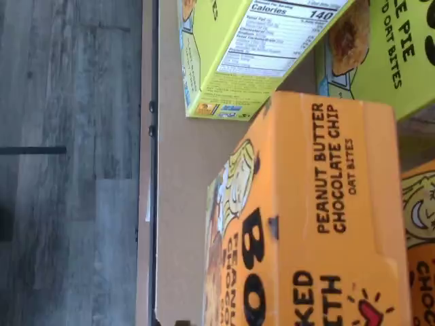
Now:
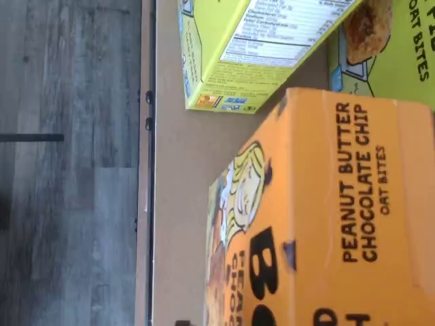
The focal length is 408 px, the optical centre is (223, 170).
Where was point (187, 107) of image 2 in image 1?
[187, 115]
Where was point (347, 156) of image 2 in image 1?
[321, 147]
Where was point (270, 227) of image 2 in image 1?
[258, 208]
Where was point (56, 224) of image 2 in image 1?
[58, 235]
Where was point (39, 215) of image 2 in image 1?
[42, 226]
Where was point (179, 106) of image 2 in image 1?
[180, 114]
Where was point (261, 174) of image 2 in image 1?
[251, 165]
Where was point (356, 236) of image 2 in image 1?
[328, 211]
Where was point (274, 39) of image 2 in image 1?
[264, 53]
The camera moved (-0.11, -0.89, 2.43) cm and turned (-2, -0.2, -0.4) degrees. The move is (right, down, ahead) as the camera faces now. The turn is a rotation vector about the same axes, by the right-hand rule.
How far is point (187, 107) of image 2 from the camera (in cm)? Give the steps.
In image 1: (187, 115)
Lens distortion: small
Without the rotation = (187, 115) rotated by (2, 0.2, 0.4) degrees = (189, 100)
Disparity in y = 100 - 107 = -7 px, too small to triangulate
Depth ≈ 26.8 cm
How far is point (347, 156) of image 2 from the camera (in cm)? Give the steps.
In image 1: (321, 147)
Lens distortion: small
Without the rotation = (321, 147) rotated by (2, 0.2, 0.4) degrees = (323, 133)
Disparity in x = 323 - 347 = -24 px
Pixels from centre = 323 - 223 = 100 px
Depth = (focal length · move right - pixels from centre · move ahead) / disparity = (408 · (-0.11) - 100 · 2.43) / (-24) = (-44.88 - 243) / (-24) = -287.88 / (-24) = 12.0 cm
